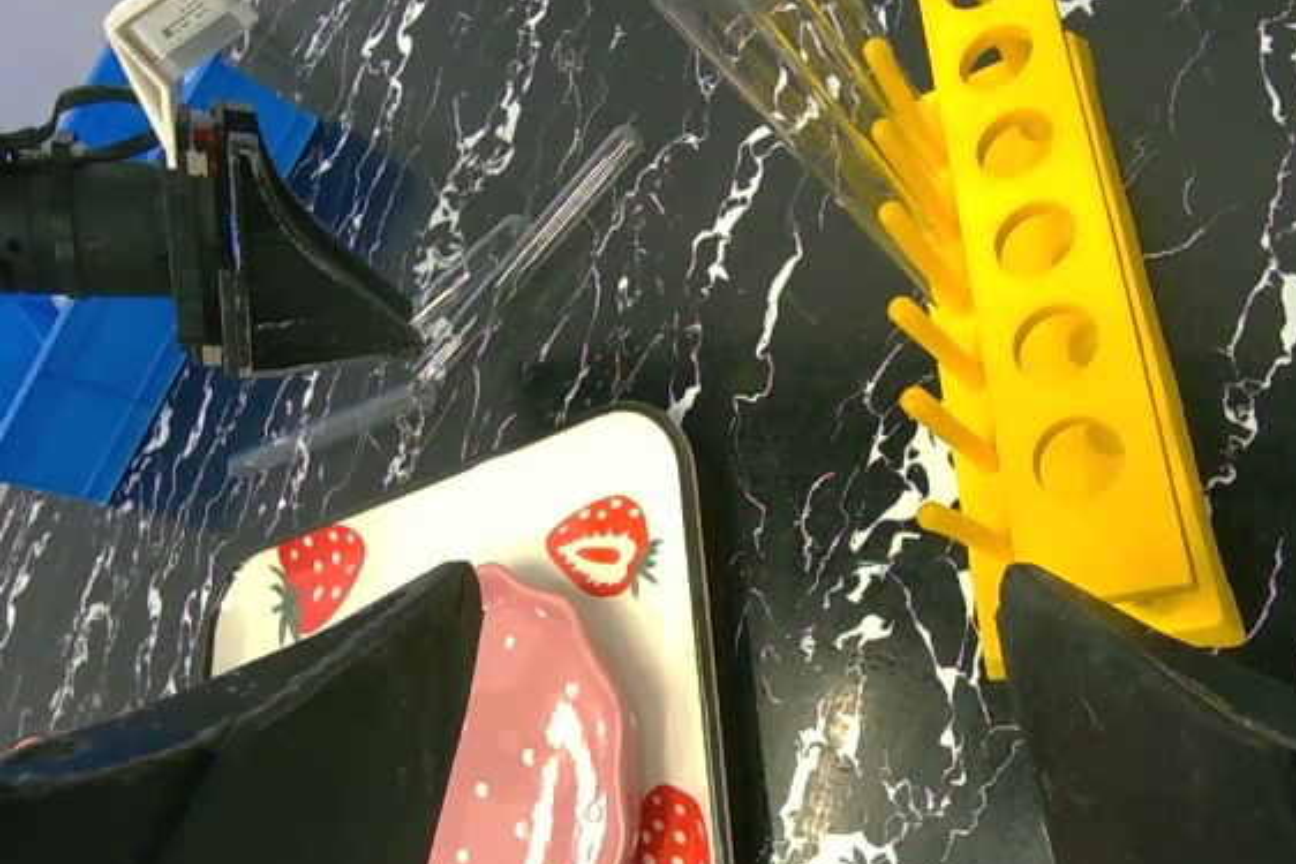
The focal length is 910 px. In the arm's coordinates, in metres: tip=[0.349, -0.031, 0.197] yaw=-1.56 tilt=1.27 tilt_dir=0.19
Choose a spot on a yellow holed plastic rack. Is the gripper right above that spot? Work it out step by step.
Yellow holed plastic rack: at (1057, 413)
Spot straight below the gripper: (1022, 687)
Gap right in the image ~ 0.039 m
Gap up in the image ~ 0.057 m
Image right, in the arm's axes = (cos(yaw), sin(yaw)) = (cos(-1.56), sin(-1.56)) = (0.011, -1.000)
Image up, in the arm's axes = (-sin(yaw), cos(yaw)) = (1.000, 0.011)
Move = gap right * image right + gap up * image up = 0.039 * (0.011, -1.000) + 0.057 * (1.000, 0.011) = (0.057, -0.038) m
New position = tip + move = (0.349, -0.031) + (0.057, -0.038) = (0.406, -0.069) m
Length of the move = sqrt(0.057**2 + (-0.038)**2) = 0.069 m
Lined up (within 0.02 m)? 0.069 >= 0.02, so no
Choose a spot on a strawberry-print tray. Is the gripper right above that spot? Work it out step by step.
Strawberry-print tray: at (586, 510)
Spot straight below the gripper: (1022, 687)
Gap right in the image ~ -0.189 m
Gap up in the image ~ 0.092 m
Image right, in the arm's axes = (cos(yaw), sin(yaw)) = (cos(-1.56), sin(-1.56)) = (0.011, -1.000)
Image up, in the arm's axes = (-sin(yaw), cos(yaw)) = (1.000, 0.011)
Move = gap right * image right + gap up * image up = -0.189 * (0.011, -1.000) + 0.092 * (1.000, 0.011) = (0.090, 0.190) m
New position = tip + move = (0.349, -0.031) + (0.090, 0.190) = (0.439, 0.159) m
Length of the move = sqrt(0.090**2 + 0.190**2) = 0.210 m
Lined up (within 0.02 m)? 0.210 >= 0.02, so no
